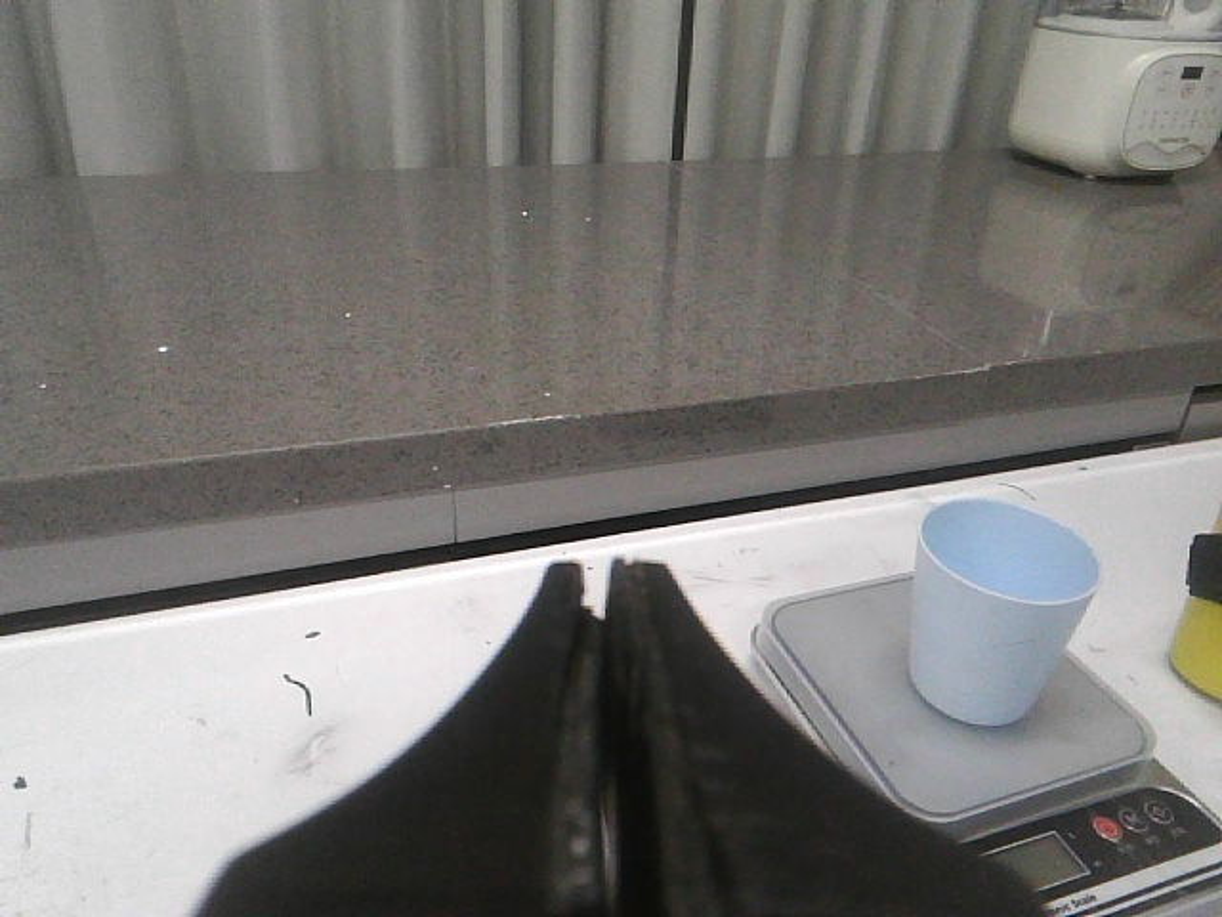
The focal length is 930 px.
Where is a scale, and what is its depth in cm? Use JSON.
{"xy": [1058, 793], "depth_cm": 40.9}
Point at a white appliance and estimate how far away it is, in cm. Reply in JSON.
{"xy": [1117, 96], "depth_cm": 110.3}
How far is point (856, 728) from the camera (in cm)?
42.9
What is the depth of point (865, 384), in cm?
62.5
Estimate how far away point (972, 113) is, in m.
1.33
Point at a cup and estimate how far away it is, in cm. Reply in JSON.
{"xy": [1007, 577], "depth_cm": 43.5}
